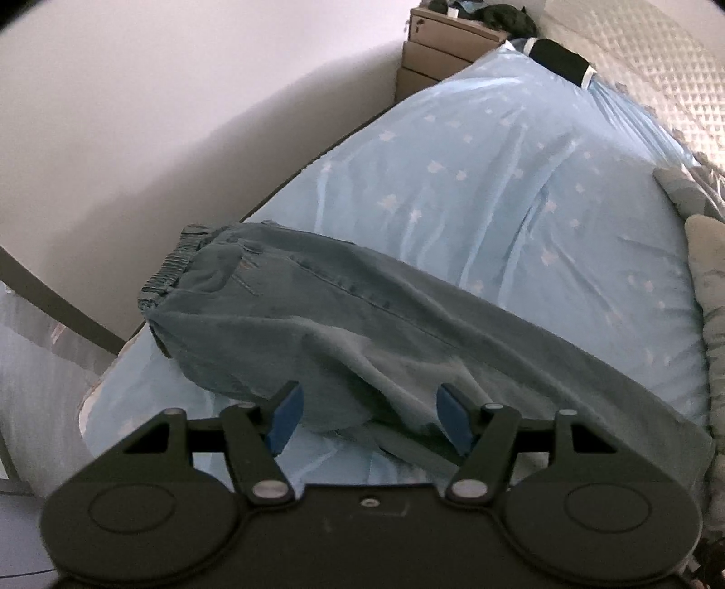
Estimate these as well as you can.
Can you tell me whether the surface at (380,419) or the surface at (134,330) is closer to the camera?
The surface at (380,419) is in front.
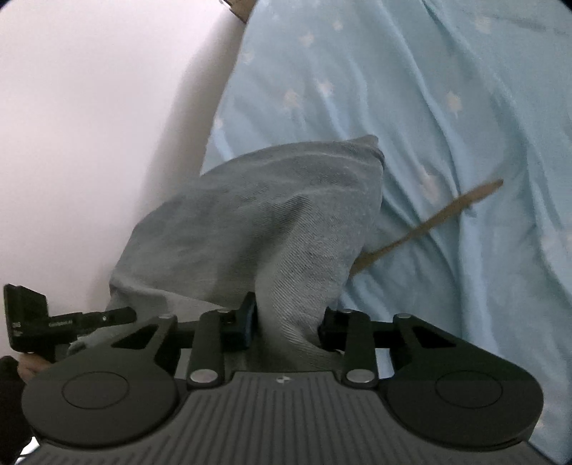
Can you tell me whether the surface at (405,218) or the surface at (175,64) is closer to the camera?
The surface at (405,218) is in front.
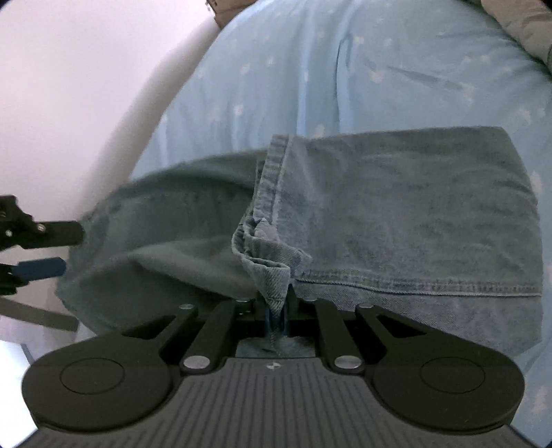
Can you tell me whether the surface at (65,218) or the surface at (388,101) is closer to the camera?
The surface at (388,101) is in front.
